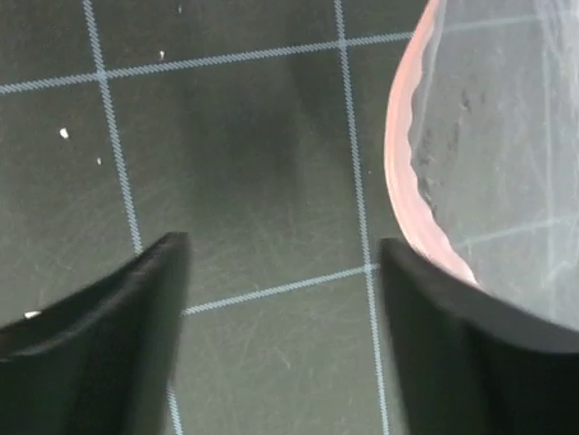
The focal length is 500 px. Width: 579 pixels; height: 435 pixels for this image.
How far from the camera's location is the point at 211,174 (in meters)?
0.220

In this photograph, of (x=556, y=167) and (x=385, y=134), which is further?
(x=556, y=167)

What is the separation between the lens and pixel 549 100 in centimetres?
25.2

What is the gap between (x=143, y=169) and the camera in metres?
0.212

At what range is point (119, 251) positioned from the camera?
0.217m

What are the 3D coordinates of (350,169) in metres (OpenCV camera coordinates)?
(0.029, -0.023, 0.235)

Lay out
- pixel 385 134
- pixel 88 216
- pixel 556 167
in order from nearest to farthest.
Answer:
1. pixel 88 216
2. pixel 385 134
3. pixel 556 167

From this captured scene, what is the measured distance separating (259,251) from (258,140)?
0.051 meters

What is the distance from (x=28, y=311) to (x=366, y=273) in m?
0.153

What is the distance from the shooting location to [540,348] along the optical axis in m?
0.066

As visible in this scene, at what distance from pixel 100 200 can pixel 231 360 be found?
9.6 centimetres

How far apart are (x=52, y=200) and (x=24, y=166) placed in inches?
0.68

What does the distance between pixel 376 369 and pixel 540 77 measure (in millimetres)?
172

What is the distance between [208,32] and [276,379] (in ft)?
0.543

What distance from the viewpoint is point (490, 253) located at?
264mm

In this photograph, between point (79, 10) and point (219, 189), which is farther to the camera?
point (219, 189)

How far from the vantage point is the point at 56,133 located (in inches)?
7.90

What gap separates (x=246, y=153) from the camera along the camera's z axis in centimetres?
22.2

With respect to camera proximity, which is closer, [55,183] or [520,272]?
[55,183]

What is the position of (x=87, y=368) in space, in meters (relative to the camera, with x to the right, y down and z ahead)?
(-0.028, 0.021, 0.071)

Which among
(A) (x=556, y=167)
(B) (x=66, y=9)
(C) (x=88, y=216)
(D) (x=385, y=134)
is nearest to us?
(B) (x=66, y=9)

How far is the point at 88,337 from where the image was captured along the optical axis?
7.7 centimetres

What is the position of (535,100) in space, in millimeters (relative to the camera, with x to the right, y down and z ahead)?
(126, -60, 250)
